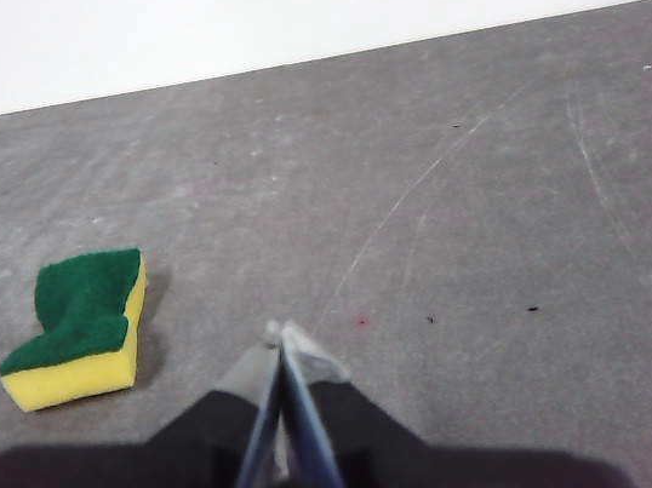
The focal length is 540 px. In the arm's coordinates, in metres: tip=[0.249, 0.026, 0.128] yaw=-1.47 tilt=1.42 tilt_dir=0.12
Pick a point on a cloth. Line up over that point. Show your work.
Cloth: at (85, 326)
Going straight down, the gripper lands: below the picture
Offset right in the picture ≈ -0.121 m
Offset up in the picture ≈ 0.130 m
Picture right, in the arm's axes = (cos(yaw), sin(yaw)) = (cos(-1.47), sin(-1.47)) = (0.101, -0.995)
Picture up, in the arm's axes = (-sin(yaw), cos(yaw)) = (0.995, 0.101)
Move = offset right × picture right + offset up × picture up = -0.121 × (0.101, -0.995) + 0.130 × (0.995, 0.101) = (0.117, 0.134) m
Goal = tip + move = (0.249, 0.026) + (0.117, 0.134) = (0.366, 0.160) m
Distance to move = √(0.117² + 0.134²) = 0.178 m
Lined up before the move (within 0.02 m)? 0.178 ≥ 0.02, so no
